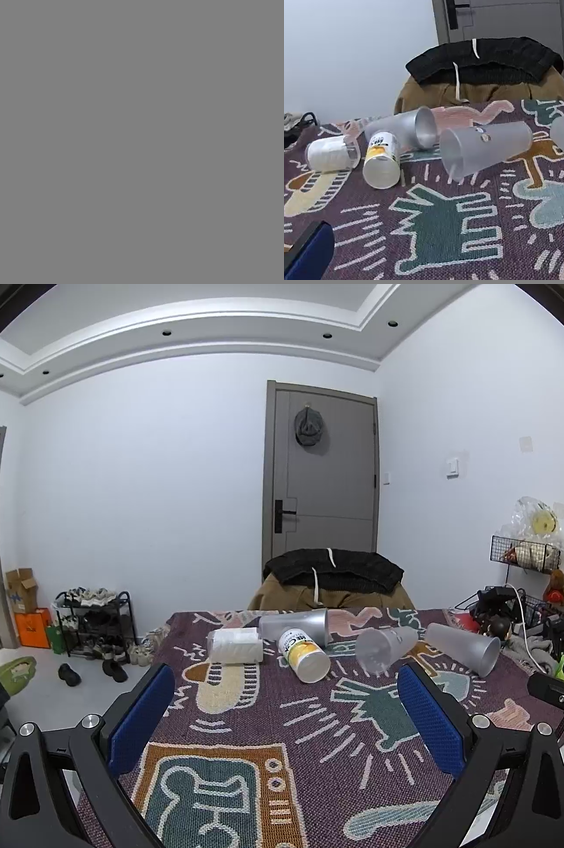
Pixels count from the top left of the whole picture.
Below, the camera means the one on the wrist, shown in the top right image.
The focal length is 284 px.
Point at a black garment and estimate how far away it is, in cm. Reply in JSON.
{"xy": [483, 64], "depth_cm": 85.6}
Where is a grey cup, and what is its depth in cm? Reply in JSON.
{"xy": [408, 126], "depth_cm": 54.4}
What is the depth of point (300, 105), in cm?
196.3
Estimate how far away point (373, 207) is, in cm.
42.2
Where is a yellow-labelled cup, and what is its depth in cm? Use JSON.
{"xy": [381, 159], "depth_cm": 44.5}
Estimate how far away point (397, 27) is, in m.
1.744
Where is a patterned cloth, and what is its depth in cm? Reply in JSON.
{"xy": [446, 238], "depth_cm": 34.2}
